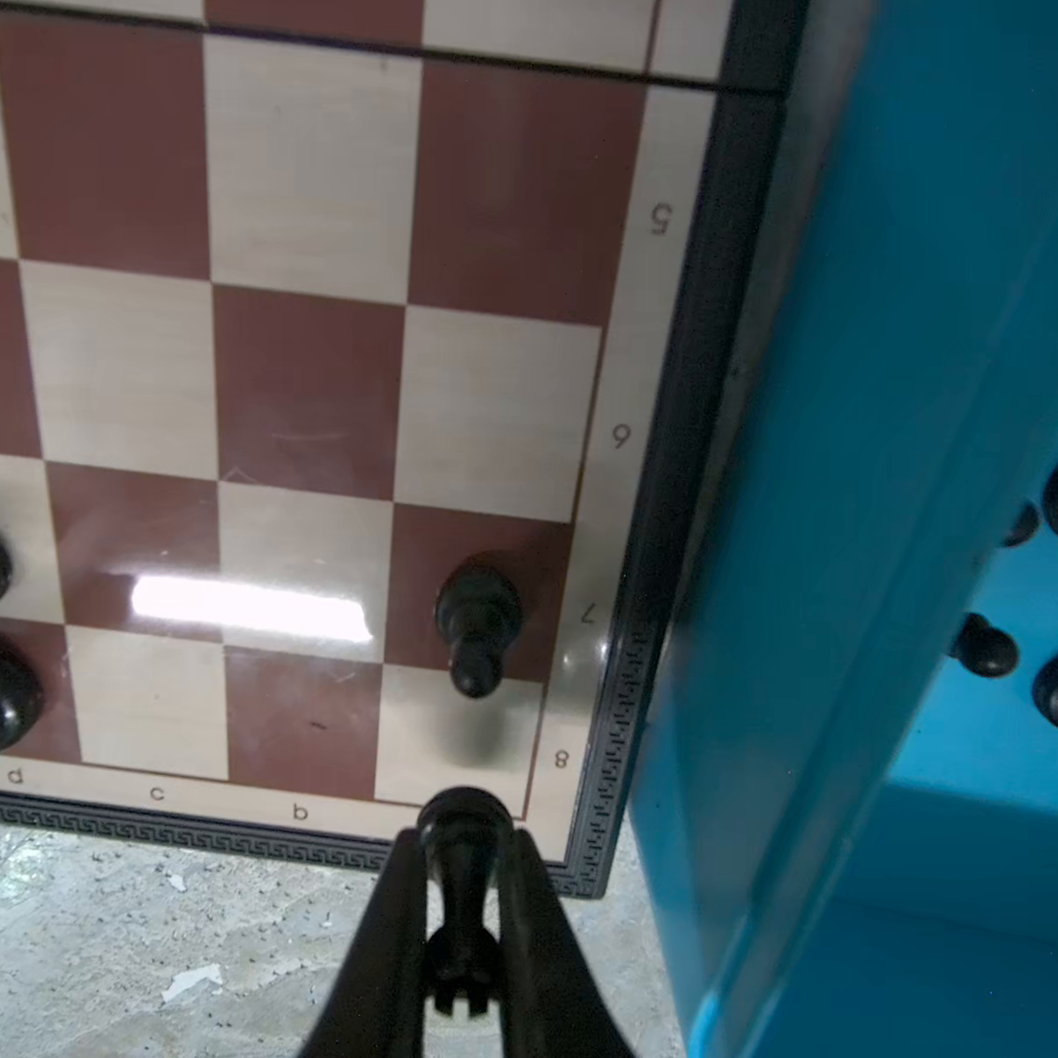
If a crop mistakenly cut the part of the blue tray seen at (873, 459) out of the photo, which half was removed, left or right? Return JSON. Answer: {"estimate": "right"}
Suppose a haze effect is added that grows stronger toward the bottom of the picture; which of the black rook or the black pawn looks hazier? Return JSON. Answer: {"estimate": "the black rook"}
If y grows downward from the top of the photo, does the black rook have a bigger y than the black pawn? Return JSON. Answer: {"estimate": "yes"}
